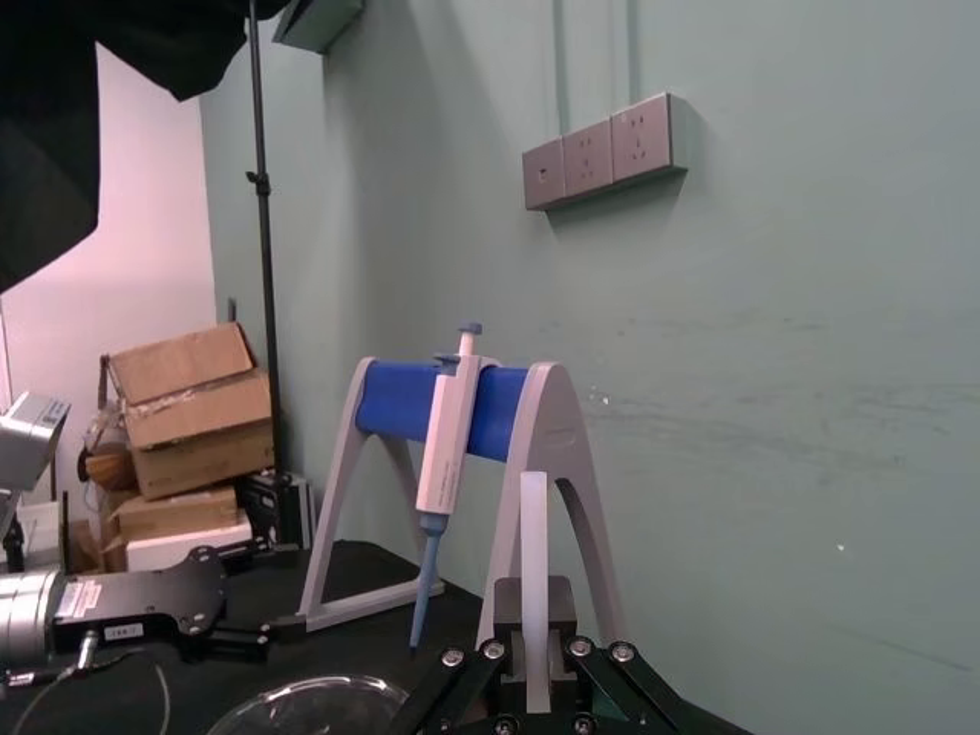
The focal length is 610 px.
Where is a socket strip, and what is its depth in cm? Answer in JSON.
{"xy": [634, 146], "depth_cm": 74.1}
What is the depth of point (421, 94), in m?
1.157
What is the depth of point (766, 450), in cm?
67.7
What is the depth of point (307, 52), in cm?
155.4
